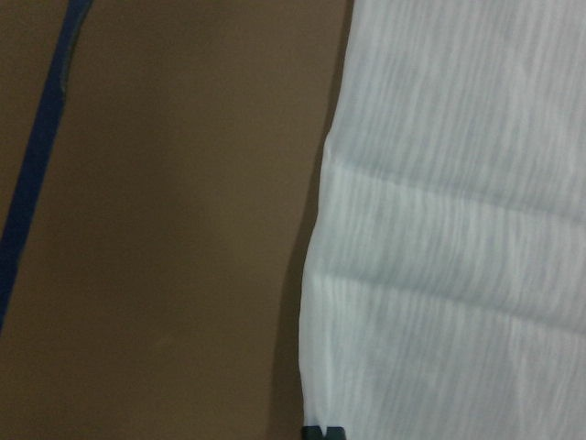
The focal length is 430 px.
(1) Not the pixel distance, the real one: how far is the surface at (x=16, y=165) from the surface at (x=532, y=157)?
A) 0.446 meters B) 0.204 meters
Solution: B)
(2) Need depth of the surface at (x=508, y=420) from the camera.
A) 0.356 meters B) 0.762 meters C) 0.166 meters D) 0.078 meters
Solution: C)
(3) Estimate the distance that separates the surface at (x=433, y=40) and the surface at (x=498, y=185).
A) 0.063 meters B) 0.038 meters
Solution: A)
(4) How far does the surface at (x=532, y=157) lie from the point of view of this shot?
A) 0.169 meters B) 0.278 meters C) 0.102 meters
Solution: A)
